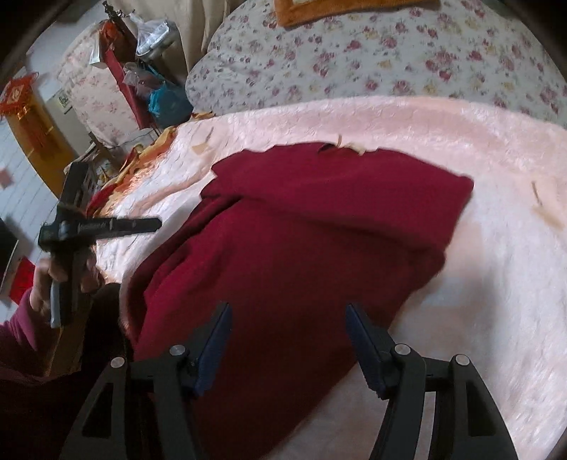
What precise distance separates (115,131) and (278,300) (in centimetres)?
167.0

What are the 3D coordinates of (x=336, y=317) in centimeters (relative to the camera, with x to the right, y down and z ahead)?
(3.5, 4.7, 14.6)

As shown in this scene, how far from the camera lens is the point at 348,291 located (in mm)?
154

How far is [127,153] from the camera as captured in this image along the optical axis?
1.141m

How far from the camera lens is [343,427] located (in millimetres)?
107

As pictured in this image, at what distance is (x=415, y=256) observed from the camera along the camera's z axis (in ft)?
0.484

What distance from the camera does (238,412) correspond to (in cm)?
11.7

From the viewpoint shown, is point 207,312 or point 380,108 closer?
point 207,312

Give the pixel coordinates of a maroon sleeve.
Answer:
(18, 340)

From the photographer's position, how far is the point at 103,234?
0.171m

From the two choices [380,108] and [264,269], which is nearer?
[264,269]

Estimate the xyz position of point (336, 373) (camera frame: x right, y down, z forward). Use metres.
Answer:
(0.033, 0.082, 0.126)

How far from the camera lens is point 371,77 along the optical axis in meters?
0.301

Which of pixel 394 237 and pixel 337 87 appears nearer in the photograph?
pixel 394 237

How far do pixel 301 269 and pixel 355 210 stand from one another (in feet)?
0.235

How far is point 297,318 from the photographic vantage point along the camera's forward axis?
0.505ft

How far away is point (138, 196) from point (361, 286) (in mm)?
531

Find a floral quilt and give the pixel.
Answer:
(354,60)

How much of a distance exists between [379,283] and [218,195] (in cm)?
25.8
